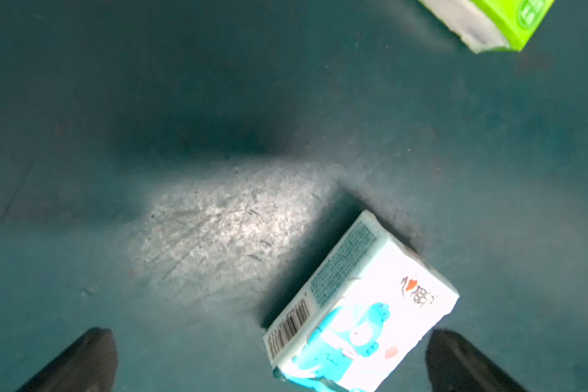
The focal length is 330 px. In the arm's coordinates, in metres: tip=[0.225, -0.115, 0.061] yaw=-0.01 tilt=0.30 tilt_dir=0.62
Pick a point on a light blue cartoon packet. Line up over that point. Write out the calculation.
Light blue cartoon packet: at (373, 298)
Going straight down, the gripper lands at: (245, 253)
Gap right in the image ≈ 0.048 m
Gap up in the image ≈ -0.012 m
Image right, in the arm's axes = (cos(yaw), sin(yaw)) = (cos(-0.01), sin(-0.01)) = (1.000, -0.010)
Image up, in the arm's axes = (-sin(yaw), cos(yaw)) = (0.010, 1.000)
Move = gap right × image right + gap up × image up = 0.048 × (1.000, -0.010) + (-0.012) × (0.010, 1.000) = (0.048, -0.012) m
Target = tip + move = (0.225, -0.115) + (0.048, -0.012) = (0.273, -0.127) m
Distance to move = √(0.048² + (-0.012)²) = 0.049 m
Already lined up (within 0.02 m)? 0.049 ≥ 0.02, so no
